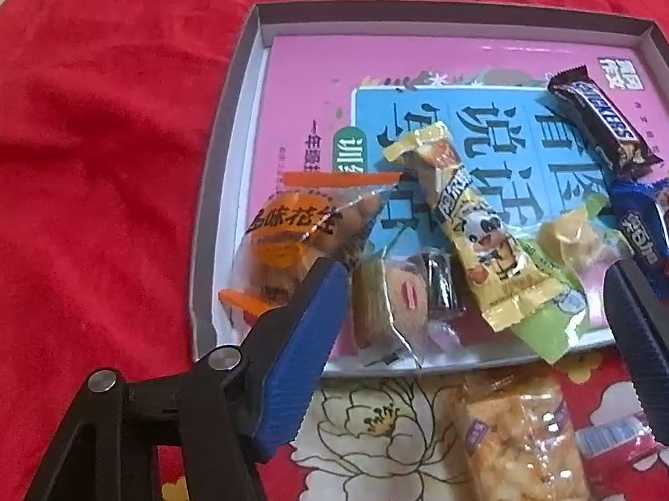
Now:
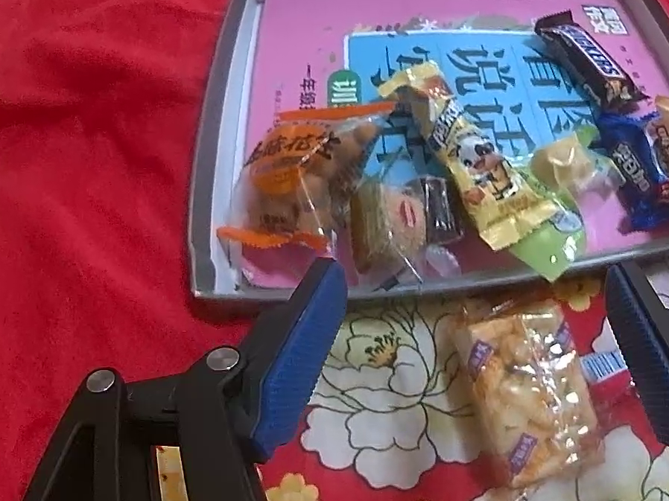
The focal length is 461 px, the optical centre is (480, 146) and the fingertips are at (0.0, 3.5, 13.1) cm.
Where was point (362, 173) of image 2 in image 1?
[365, 244]
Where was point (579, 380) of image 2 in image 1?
[575, 457]
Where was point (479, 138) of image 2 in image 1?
[485, 213]
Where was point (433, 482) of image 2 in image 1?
out of view
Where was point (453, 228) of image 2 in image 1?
[455, 305]
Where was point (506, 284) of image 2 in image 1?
[506, 365]
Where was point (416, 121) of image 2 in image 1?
[422, 187]
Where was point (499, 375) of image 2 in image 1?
[495, 451]
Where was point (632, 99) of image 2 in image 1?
[645, 163]
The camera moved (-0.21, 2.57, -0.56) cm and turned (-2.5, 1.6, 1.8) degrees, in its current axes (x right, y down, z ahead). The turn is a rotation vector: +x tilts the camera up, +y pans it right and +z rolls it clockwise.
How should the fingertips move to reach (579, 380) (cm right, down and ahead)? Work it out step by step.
Same point in image 1: (575, 457)
Lens distortion: too large to triangulate
Estimated depth ≈ 17.6 cm
Right of the camera ≈ 4.3 cm
Down from the camera ≈ 10.0 cm
Offset = (right, down, depth) - fingertips = (4.3, 10.0, 17.6) - (0.0, 3.5, 13.1) = (4.3, 6.5, 4.5) cm
Between the fingers? no
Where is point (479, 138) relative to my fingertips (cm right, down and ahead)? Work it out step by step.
Same point in image 1: (485, 213)
Lens distortion: small
Corrected for the turn = (485, 213) rotated by (2.5, -1.6, -1.8) degrees = (474, 193)
Parallax in y = 193 - 138 = 55 px
Pixels from centre = 193 - 146 = 47 px
Depth = (focal length × move down - pixels from centre × move ahead) / parallax = (461 × 2.57 - 47 × (-0.56)) / 55 = (1184.77 - (-26.32)) / 55 = 1211.09 / 55 = 22.0 cm
Right of the camera = (x - centre x) × depth / focal length = (479 - 480) × 22.0 / 461 = 0.0 cm
Down from the camera = (y - centre y) × depth / focal length = (138 - 146) × 22.0 / 461 = -0.4 cm
Offset = (right, down, depth) - fingertips = (0.0, -0.4, 22.0) - (0.0, 3.5, 13.1) = (0.0, -3.9, 8.9) cm
Between the fingers? no
